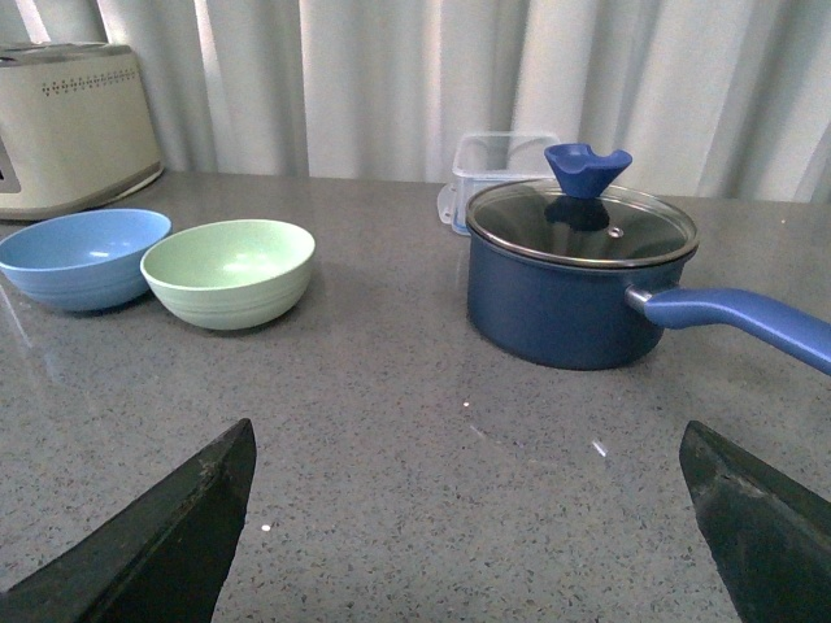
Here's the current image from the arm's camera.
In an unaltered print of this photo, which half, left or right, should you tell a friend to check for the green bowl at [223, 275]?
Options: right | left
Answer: left
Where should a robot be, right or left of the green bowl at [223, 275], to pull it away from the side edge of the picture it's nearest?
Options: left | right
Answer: right
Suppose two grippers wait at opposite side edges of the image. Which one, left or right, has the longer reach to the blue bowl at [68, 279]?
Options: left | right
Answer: right
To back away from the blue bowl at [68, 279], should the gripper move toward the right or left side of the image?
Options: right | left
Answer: right
